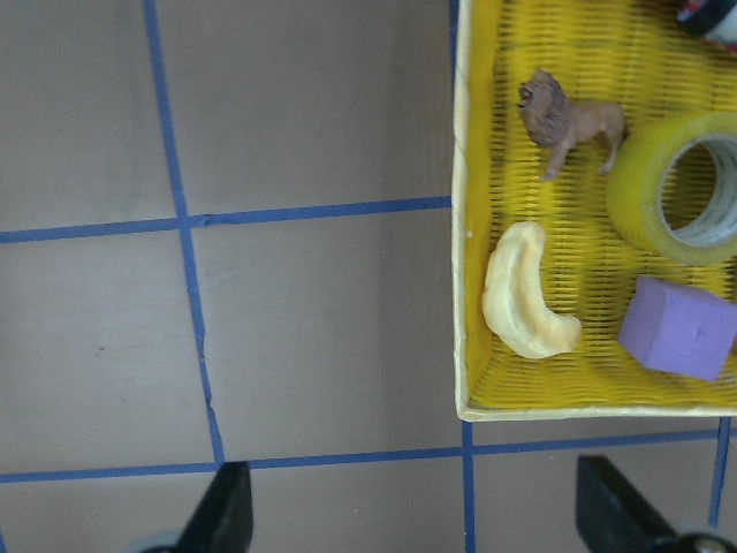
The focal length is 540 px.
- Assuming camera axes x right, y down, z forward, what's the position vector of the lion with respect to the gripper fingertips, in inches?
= [5.0, -6.7, 9.1]
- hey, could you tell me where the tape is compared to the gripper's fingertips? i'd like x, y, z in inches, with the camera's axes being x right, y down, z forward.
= [7.6, -5.9, 8.8]
